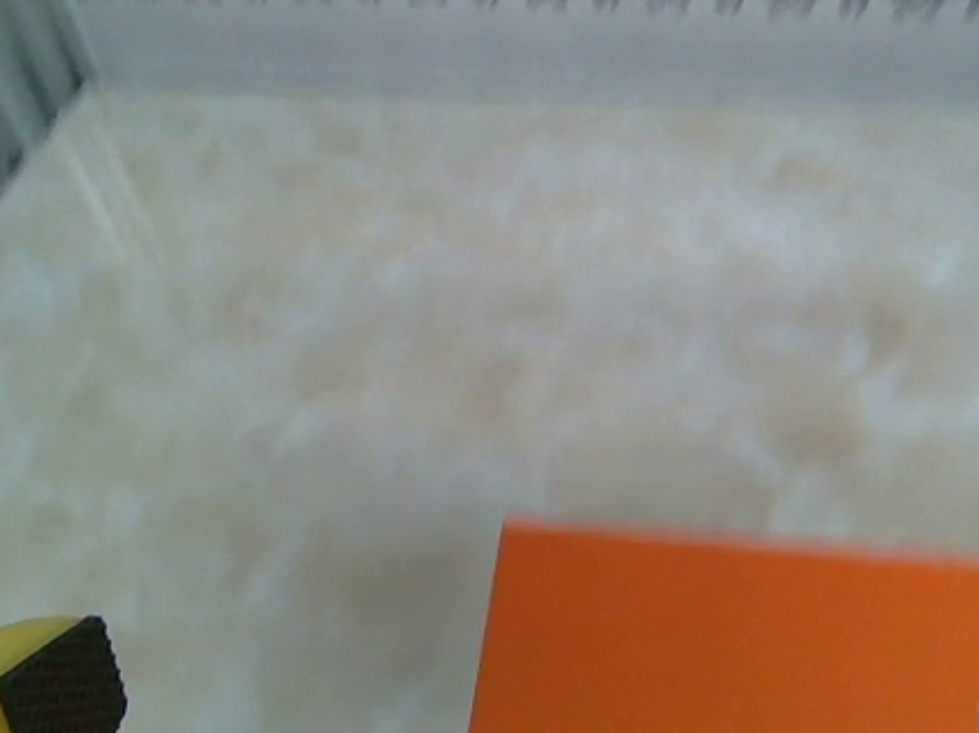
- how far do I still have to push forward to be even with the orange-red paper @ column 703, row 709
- Only counting the approach direction, the orange-red paper @ column 703, row 709 is forward of the fingertip plane by 104mm.
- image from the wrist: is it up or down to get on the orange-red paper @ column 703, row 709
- To aim directly at the orange-red paper @ column 703, row 709, the end effector must shift, in its own camera frame, down.
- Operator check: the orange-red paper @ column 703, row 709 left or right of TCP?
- Relative to my fingers, the orange-red paper @ column 703, row 709 is on my right.
